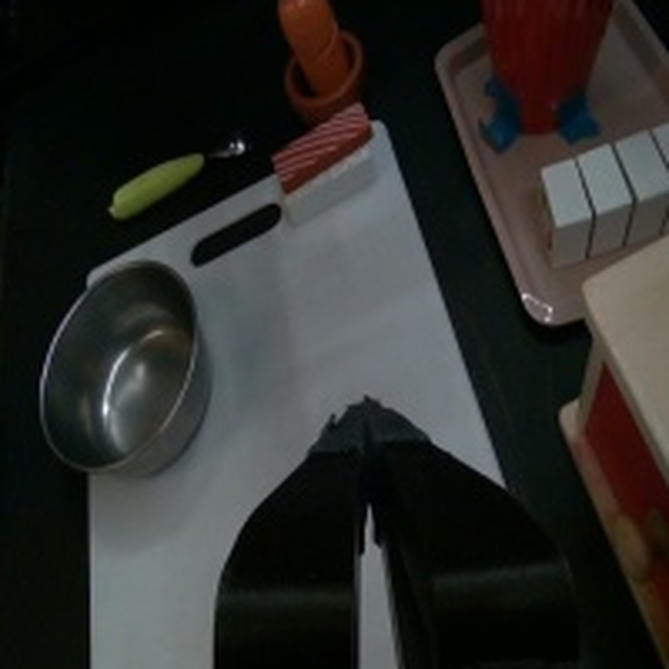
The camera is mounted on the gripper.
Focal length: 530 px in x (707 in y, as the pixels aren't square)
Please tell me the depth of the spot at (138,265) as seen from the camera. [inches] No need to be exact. 15in
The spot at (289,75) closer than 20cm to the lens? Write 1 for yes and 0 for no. 0
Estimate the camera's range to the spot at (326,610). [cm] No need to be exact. 7cm
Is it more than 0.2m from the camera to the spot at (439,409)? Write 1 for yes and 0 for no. 1
